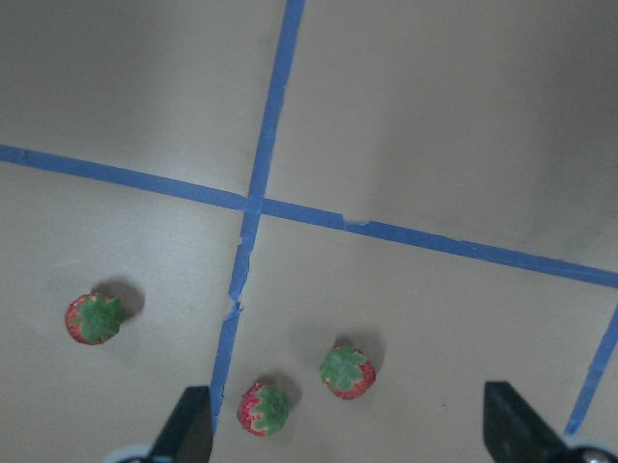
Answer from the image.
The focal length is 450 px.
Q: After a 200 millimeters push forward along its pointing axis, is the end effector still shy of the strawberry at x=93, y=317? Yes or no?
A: No
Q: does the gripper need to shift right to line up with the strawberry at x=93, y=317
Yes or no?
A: No
